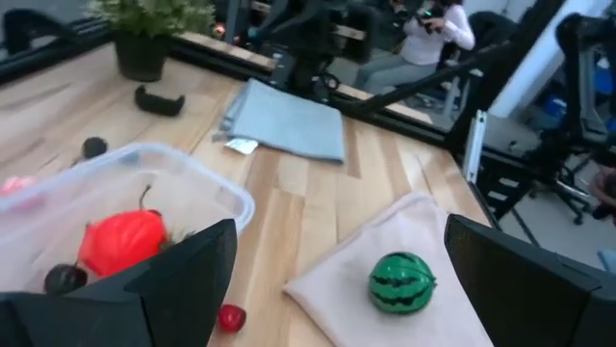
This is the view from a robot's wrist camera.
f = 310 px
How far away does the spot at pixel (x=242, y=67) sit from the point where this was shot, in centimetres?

63.5

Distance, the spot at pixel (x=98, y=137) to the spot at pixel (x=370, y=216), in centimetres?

35.4

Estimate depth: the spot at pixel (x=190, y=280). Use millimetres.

75

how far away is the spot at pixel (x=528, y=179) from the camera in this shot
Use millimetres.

738

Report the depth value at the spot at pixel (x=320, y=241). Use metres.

0.358

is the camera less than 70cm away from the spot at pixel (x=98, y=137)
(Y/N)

Y

